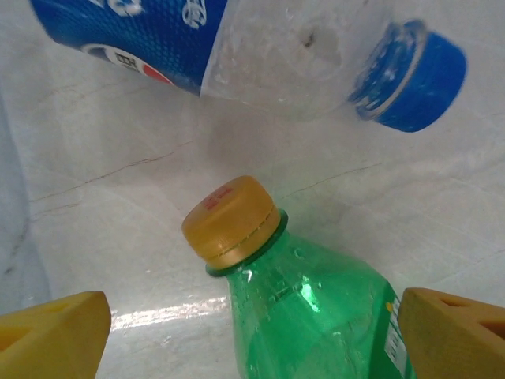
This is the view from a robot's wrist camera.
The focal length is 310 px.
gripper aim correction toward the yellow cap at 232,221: left: 6 mm and up: 25 mm
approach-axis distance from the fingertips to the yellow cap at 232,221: 8 mm
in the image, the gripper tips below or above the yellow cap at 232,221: below
